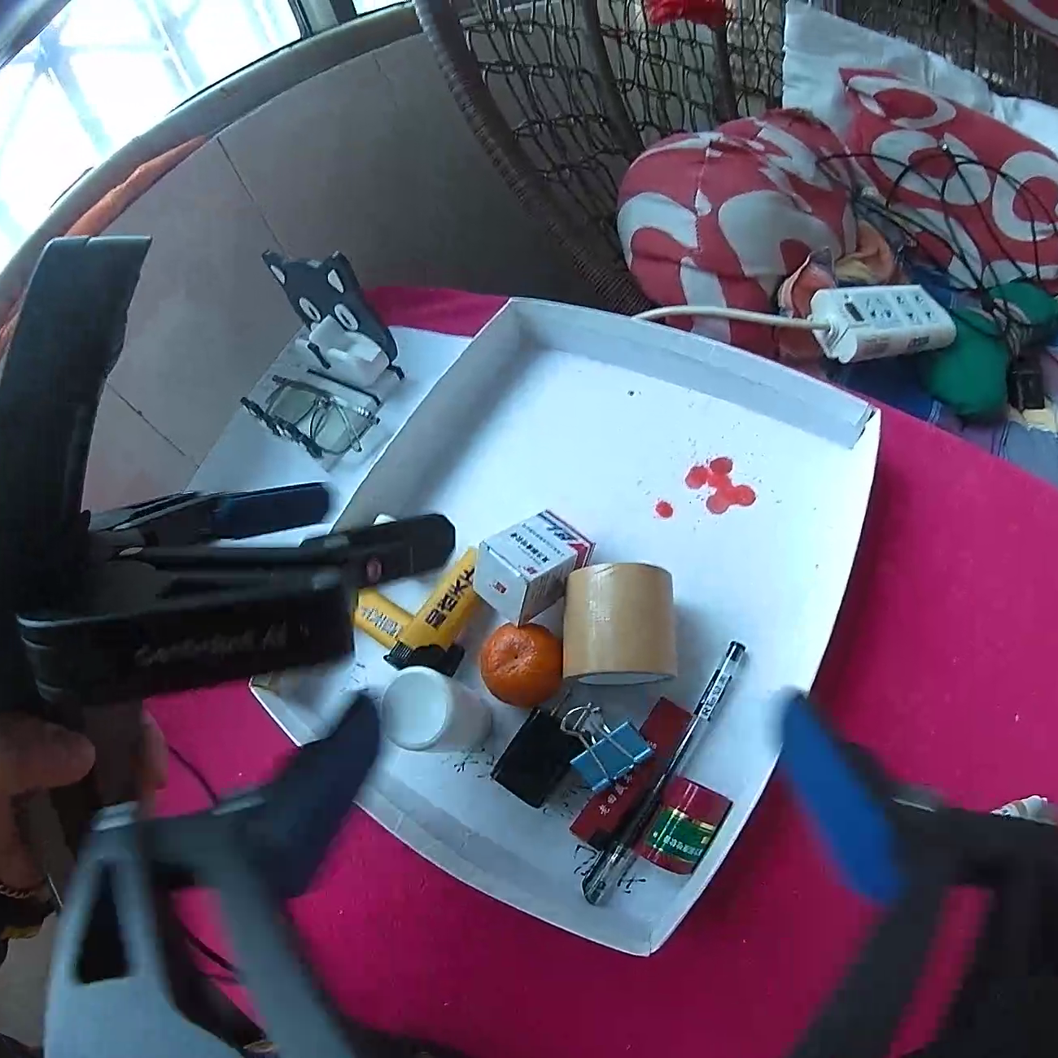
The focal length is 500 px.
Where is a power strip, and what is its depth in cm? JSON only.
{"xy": [859, 321], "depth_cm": 26.7}
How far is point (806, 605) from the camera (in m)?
0.239
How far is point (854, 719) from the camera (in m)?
0.202
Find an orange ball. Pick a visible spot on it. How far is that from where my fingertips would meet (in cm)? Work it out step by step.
Where the fingertips would meet: pixel (583, 685), depth ~ 12.9 cm
Orange ball: pixel (519, 655), depth ~ 21.5 cm
Forward = object depth - fingertip depth = 21.5 - 12.9 = 8.6 cm
Right of the fingertips ~ -2.7 cm
Down from the fingertips ~ 1.1 cm
Distance = sqrt(forward**2 + right**2 + down**2) = sqrt(8.6**2 + (-2.7)**2 + 1.1**2) = 9.1 cm
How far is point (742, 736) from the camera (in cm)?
21.6
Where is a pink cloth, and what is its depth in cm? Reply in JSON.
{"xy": [981, 666], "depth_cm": 19.6}
